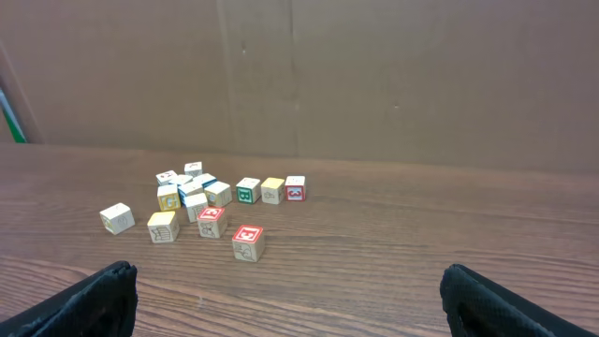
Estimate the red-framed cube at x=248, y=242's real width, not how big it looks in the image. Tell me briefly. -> The red-framed cube at x=248, y=242: about 38 mm.
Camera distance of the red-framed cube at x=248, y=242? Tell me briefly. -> 361 mm.
